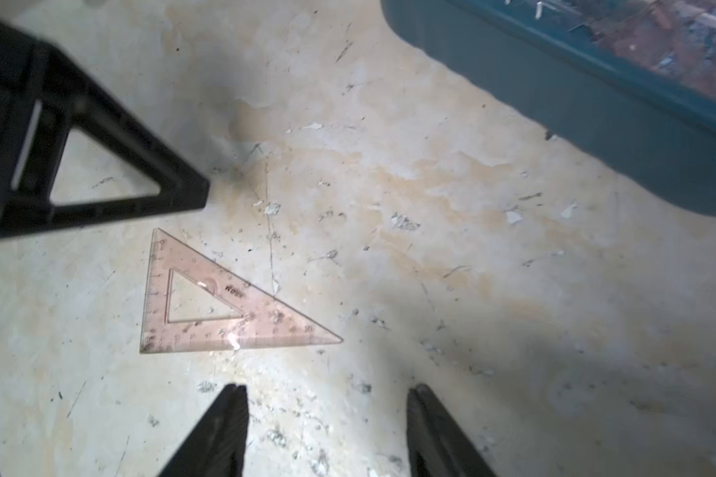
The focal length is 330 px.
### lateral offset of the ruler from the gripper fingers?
left: 1.3 in

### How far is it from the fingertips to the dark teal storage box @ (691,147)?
6.0 in

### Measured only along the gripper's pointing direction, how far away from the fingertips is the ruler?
2.8 in

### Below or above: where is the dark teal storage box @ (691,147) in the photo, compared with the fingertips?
above

